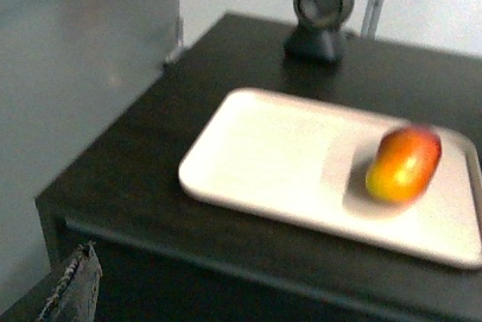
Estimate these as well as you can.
<question>For the slowest grab of the mango, should the gripper parked at the left or right edge of the picture be used?</question>
<answer>left</answer>
<question>If this photo were rotated 180 degrees, would the mango end up right of centre?</question>
<answer>no</answer>
